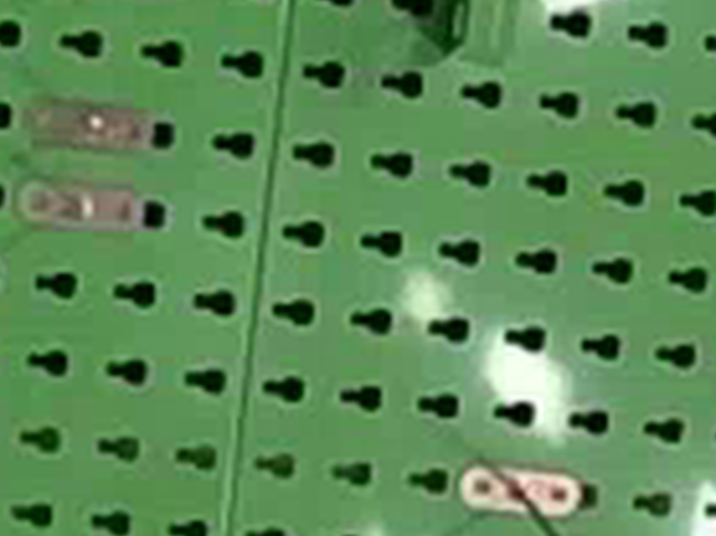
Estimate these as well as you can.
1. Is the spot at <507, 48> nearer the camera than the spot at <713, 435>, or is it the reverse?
The spot at <507, 48>.
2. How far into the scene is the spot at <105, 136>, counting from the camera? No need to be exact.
30 inches.
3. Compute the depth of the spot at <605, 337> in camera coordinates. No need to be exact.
33 inches.
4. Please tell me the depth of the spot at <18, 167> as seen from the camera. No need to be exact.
30 inches.
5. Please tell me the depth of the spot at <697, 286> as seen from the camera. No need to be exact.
33 inches.
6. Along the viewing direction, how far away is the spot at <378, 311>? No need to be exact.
32 inches.
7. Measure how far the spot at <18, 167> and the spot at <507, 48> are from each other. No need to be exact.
14 inches.
